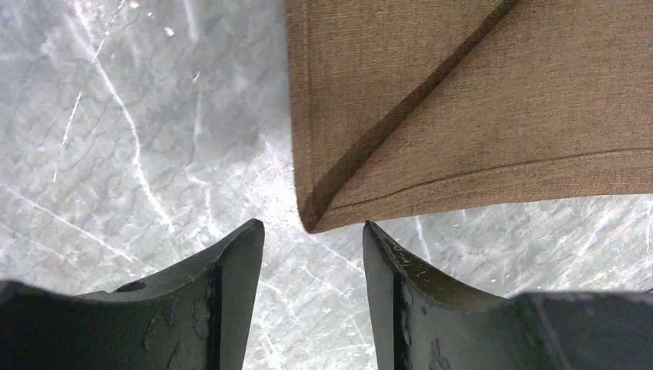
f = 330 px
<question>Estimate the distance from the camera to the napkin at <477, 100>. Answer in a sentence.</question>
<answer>Its depth is about 166 millimeters.</answer>
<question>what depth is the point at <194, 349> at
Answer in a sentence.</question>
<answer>The camera is 73 millimeters from the point at <194, 349>.</answer>
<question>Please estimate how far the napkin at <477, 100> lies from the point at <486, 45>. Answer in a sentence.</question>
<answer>The distance is about 26 millimeters.</answer>
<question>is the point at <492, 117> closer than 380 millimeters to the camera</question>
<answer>Yes</answer>
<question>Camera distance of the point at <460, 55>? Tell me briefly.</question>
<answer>Looks like 161 millimeters.</answer>
